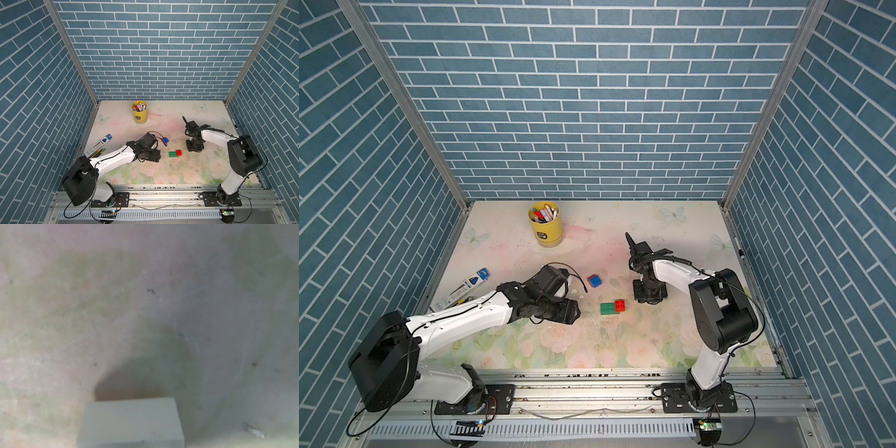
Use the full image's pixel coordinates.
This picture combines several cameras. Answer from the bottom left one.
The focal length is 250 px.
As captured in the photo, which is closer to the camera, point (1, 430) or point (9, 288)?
point (9, 288)

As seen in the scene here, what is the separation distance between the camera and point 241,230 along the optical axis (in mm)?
77

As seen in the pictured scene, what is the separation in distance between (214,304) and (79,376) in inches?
2.06

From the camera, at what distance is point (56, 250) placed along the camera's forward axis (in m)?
0.074

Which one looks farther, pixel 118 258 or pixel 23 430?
pixel 23 430

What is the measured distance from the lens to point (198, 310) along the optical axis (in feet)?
0.280

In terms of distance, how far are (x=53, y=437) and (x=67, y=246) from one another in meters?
0.070

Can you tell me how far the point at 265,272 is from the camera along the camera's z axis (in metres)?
0.082

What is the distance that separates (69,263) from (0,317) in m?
0.029

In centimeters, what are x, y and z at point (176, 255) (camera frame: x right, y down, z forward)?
(0.8, -2.3, 7.8)

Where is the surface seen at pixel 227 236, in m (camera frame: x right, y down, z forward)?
(0.023, -0.028, 0.077)

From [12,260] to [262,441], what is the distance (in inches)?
4.42

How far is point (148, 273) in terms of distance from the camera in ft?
0.260

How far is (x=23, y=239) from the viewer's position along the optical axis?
72 millimetres

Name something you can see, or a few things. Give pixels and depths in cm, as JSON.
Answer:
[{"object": "white brick", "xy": [131, 433], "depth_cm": 7.7}]

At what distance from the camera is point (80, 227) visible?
0.239 ft

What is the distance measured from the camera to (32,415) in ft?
0.314
